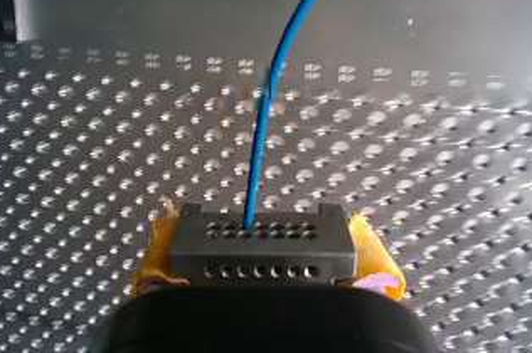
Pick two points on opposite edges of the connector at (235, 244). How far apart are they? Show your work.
True size ~ 4.1 cm
Edge pixels: (170, 244), (352, 244)
Size in the image = 352 - 170 = 182 px
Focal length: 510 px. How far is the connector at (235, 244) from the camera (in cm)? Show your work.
Depth = focal length * true size / size in the image = 510 * 4.1 / 182 = 11.5 cm
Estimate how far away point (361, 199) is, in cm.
31.2
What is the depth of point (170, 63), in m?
0.314
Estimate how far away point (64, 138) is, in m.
0.344
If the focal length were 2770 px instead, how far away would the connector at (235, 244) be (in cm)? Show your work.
Depth = focal length * true size / size in the image = 2770 * 4.1 / 182 = 62.4 cm
